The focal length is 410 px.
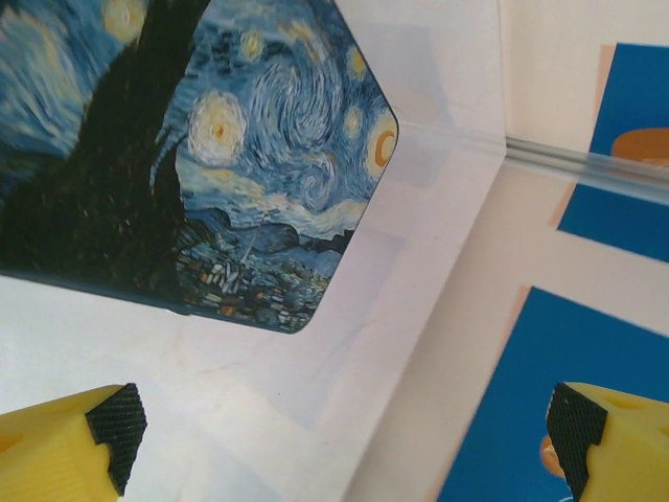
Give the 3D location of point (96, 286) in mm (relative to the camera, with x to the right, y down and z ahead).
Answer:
(-68, 10, 116)

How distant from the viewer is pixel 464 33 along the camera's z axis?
1.439 feet

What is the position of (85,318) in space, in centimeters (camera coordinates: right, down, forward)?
(-12.1, 3.3, 19.7)

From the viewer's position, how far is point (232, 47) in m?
0.125

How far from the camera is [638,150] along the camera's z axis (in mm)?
651

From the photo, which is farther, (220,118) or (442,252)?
(442,252)

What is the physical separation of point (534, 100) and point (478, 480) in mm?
611

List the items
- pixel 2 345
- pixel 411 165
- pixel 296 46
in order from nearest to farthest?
1. pixel 296 46
2. pixel 2 345
3. pixel 411 165

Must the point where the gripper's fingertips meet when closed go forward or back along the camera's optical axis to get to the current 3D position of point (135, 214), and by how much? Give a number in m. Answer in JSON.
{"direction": "forward", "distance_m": 0.025}

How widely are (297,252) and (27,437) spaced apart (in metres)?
0.131

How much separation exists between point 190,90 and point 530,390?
704 mm

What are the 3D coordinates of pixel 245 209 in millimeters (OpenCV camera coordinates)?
(-34, -15, 154)

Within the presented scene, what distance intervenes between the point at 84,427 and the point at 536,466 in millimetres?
718

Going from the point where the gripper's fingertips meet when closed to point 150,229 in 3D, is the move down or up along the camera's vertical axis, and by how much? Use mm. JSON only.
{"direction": "up", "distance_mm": 41}

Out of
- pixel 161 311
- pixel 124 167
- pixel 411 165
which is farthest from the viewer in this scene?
pixel 411 165

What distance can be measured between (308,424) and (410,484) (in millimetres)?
333

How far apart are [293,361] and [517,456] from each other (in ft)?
1.537

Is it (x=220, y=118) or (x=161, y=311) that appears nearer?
(x=220, y=118)

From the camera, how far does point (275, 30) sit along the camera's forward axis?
0.136 metres

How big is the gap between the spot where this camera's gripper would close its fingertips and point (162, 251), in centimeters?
7.6

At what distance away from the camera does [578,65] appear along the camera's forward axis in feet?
1.813

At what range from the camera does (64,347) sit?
194 mm

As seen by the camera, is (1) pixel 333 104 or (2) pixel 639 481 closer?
(2) pixel 639 481

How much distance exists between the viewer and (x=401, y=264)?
522 millimetres

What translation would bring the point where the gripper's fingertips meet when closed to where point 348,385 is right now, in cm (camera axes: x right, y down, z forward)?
(1.5, 13.5, 42.4)

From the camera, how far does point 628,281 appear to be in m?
0.659

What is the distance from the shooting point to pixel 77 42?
9.2 cm
